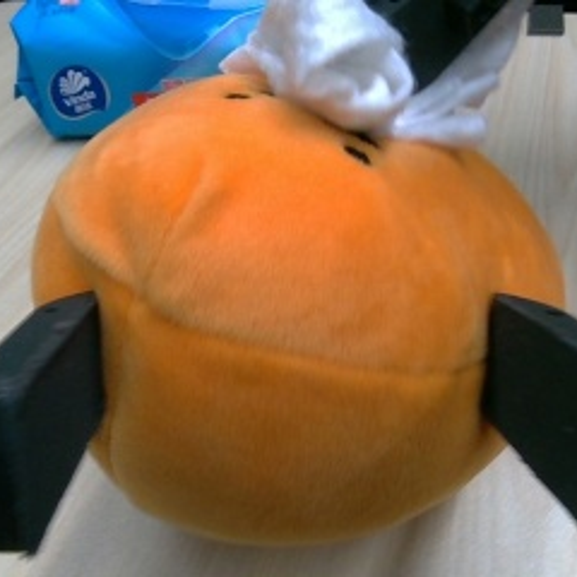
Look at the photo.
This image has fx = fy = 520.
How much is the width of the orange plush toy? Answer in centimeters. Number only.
8.0
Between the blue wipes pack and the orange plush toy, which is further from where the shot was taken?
blue wipes pack
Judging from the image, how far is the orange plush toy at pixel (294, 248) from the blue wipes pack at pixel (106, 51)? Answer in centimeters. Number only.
23.8
